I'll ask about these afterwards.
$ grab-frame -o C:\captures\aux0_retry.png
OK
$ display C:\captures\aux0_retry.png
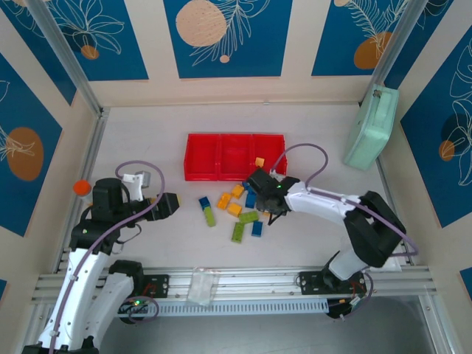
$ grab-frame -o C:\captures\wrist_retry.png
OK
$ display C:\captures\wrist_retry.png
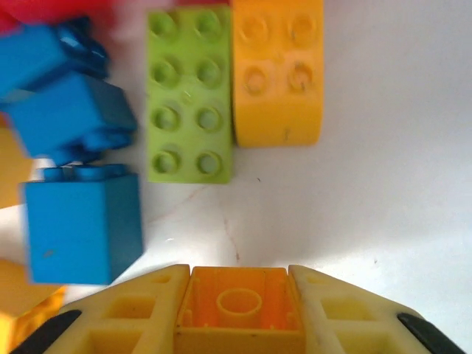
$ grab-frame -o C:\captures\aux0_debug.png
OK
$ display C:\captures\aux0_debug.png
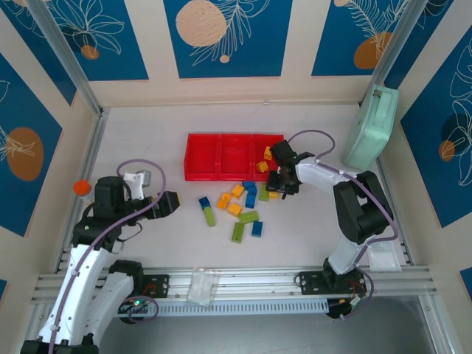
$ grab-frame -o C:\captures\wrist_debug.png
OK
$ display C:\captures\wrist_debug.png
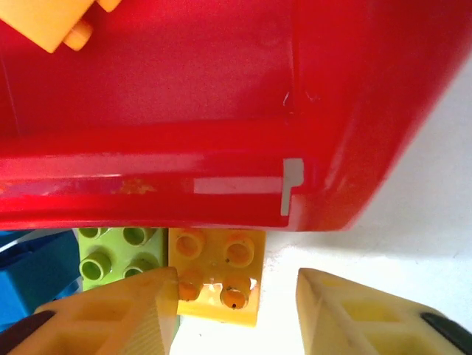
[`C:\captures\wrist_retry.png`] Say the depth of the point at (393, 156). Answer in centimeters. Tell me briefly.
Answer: Maybe 11.9cm.
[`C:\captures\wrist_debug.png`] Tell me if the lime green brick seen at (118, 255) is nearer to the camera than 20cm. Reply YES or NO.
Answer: YES
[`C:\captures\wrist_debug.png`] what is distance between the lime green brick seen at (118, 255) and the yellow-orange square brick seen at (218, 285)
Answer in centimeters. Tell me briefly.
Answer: I get 3.6cm.
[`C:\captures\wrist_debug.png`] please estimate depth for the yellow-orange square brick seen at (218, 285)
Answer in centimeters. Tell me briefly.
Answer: Estimated at 9.8cm.
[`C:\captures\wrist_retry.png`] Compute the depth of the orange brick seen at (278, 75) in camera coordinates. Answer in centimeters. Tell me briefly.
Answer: It's 10.3cm away.
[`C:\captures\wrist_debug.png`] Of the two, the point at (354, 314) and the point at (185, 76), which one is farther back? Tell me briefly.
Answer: The point at (185, 76) is more distant.
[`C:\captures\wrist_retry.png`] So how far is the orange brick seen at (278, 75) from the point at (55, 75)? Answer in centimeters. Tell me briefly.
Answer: Around 8.0cm, point to point.
